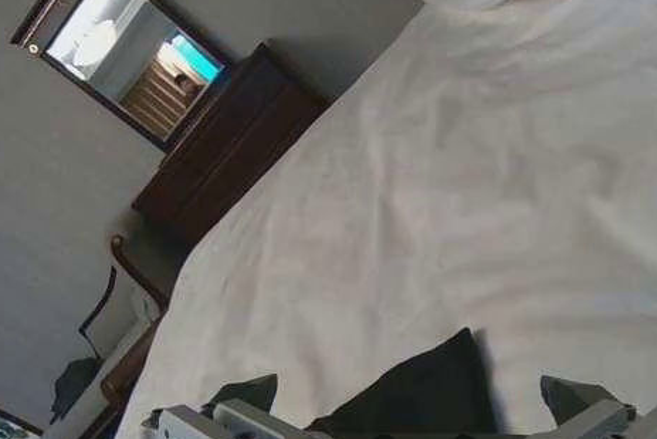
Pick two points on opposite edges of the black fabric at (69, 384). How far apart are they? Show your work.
Real size ≈ 43.6 cm
Endpoints: (51, 409), (91, 358)
Size in pixels = √((91 - 51)² + (409 - 358)²) = 65 px
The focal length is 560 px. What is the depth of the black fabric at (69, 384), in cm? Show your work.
Depth = focal length × real size / size in pixels = 560 × 43.6 / 65 = 375.6 cm
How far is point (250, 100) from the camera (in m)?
2.851
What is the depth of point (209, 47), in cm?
313.0
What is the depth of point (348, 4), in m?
3.170
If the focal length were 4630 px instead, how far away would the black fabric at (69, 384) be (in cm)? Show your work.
Depth = focal length × real size / size in pixels = 4630 × 43.6 / 65 = 3105.7 cm
